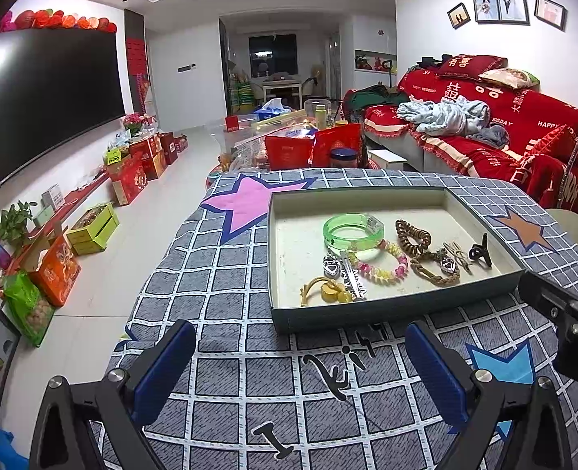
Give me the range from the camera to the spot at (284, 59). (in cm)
~473.7 cm

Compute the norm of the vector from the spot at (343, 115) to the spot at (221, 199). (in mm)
~2804 mm

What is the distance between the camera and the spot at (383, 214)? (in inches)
~14.0 in

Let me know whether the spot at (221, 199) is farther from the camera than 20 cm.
Yes

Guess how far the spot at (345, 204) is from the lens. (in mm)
~366 mm

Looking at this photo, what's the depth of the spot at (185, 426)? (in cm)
~13.7 cm

